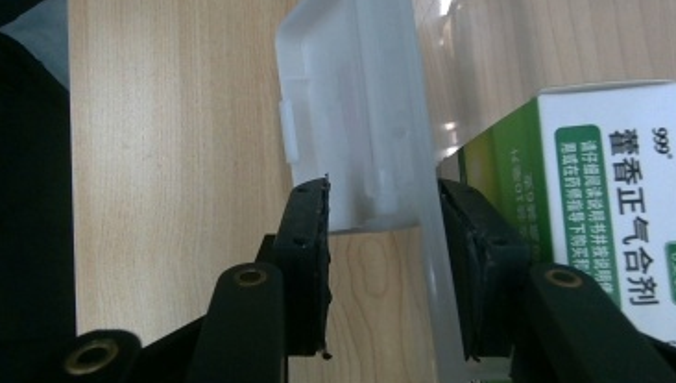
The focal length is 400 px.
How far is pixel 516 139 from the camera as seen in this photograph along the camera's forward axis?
9.4 centimetres

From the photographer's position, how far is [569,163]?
80mm

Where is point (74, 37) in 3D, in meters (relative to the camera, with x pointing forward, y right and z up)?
(0.185, -0.121, 0.071)

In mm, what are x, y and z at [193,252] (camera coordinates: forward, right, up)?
(176, -63, -26)

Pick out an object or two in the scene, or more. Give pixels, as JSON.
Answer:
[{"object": "white latch", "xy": [353, 104]}]

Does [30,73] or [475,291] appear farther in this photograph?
[30,73]

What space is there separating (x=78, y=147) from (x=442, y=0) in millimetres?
176

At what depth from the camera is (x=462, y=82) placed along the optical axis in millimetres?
175

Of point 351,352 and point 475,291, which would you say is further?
point 351,352

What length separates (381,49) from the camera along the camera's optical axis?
81 mm

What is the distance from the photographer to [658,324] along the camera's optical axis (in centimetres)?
7.6

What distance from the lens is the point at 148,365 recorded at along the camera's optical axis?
62mm

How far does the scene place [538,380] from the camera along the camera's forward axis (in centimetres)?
6.1

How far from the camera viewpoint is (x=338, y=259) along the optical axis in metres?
0.172

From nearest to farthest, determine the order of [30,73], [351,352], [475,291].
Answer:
[475,291], [351,352], [30,73]

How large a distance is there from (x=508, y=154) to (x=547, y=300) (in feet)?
0.160

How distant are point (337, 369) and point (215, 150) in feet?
0.353

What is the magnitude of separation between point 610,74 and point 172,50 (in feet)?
0.641
